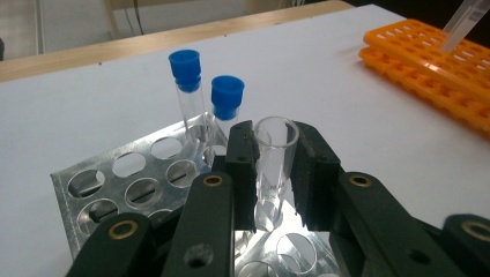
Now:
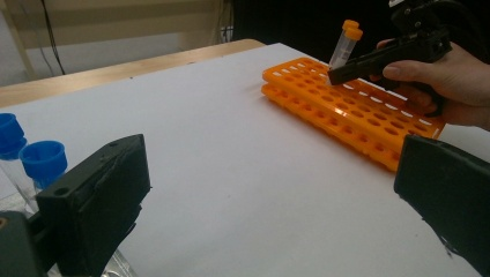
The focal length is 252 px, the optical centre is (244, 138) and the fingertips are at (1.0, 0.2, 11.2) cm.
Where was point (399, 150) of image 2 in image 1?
out of view
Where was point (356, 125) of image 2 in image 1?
[479, 96]
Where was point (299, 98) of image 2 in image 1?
[406, 64]
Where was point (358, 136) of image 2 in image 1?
[478, 111]
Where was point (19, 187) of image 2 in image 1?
[184, 117]
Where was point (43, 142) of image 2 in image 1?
[225, 77]
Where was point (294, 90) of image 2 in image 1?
[401, 55]
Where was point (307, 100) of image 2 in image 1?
[418, 67]
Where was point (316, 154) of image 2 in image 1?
[421, 125]
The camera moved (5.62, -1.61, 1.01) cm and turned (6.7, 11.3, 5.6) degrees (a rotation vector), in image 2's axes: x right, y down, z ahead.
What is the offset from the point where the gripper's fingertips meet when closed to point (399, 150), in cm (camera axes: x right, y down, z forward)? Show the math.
Same point in image 1: out of view, so can't triangulate
Depth by eye: about 28.8 cm
Right of the camera = (x - centre x) * depth / focal length = (399 - 244) * 28.8 / 252 = 17.7 cm
Down from the camera = (y - centre y) * depth / focal length = (150 - 138) * 28.8 / 252 = 1.4 cm
Offset = (right, down, depth) - fingertips = (17.7, 1.4, 28.8) - (1.0, 0.2, 11.2) = (16.7, 1.2, 17.6) cm
Between the fingers? no
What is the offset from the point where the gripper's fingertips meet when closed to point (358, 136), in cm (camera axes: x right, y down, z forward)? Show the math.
Same point in image 1: (478, 111)
Lens distortion: small
Corrected for the turn = (478, 111) rotated by (-6.7, -11.3, -5.6) degrees = (396, 125)
Disparity in x = 396 - 358 = 38 px
Pixels from centre = 396 - 244 = 152 px
Depth = (focal length * move right - pixels from centre * move ahead) / disparity = (252 * 5.62 - 152 * 1.01) / 38 = (1416.24 - 153.52) / 38 = 1262.72 / 38 = 33.2 cm
Right of the camera = (x - centre x) * depth / focal length = (358 - 244) * 33.2 / 252 = 15.0 cm
Down from the camera = (y - centre y) * depth / focal length = (136 - 138) * 33.2 / 252 = -0.3 cm
Offset = (right, down, depth) - fingertips = (15.0, -0.3, 33.2) - (1.0, 0.2, 11.2) = (14.0, -0.5, 22.0) cm
Between the fingers? no
